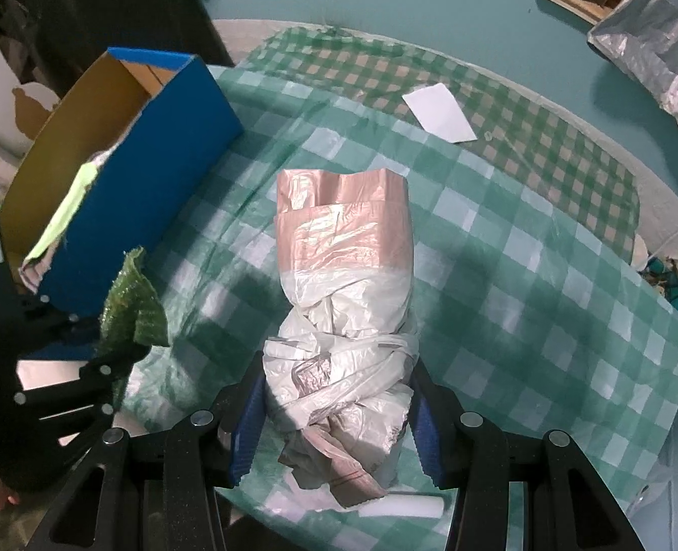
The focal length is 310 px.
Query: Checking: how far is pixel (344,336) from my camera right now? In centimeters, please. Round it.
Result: roughly 9 cm
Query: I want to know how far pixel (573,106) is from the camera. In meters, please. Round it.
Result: roughly 0.52 m
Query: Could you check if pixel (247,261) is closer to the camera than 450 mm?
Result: yes
